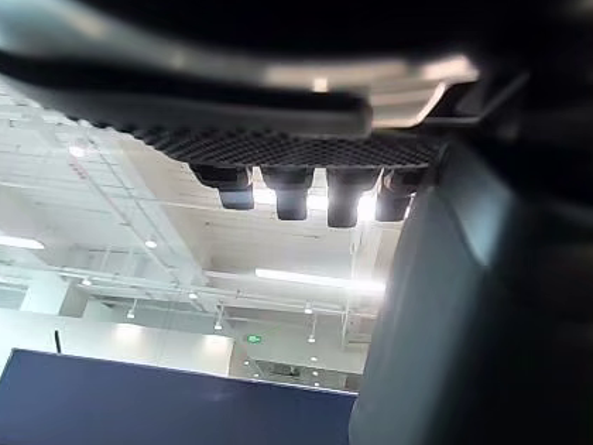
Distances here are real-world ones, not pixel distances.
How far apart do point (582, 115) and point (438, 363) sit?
0.103 ft

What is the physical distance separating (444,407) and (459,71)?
1.50 inches

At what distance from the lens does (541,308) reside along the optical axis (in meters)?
0.042

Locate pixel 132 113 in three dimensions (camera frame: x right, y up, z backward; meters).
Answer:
(-0.022, 0.014, -0.059)

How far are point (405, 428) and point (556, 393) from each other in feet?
0.062

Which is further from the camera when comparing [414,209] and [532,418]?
[414,209]

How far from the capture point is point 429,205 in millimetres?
61

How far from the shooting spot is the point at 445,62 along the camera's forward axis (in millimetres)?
45

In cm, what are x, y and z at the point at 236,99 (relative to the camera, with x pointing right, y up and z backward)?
(-0.7, 1.5, -5.4)

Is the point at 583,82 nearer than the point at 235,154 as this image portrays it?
Yes

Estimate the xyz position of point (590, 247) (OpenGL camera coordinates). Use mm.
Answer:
(29, -2, -40)

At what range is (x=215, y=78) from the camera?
0.051 metres

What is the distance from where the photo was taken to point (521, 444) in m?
0.045

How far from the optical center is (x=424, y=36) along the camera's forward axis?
4.4cm

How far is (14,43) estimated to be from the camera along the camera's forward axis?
0.162ft

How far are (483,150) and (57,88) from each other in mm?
51

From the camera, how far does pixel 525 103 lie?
0.046 meters

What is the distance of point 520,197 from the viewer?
4.3 cm

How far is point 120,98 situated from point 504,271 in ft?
0.163

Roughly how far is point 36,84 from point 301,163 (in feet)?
0.136
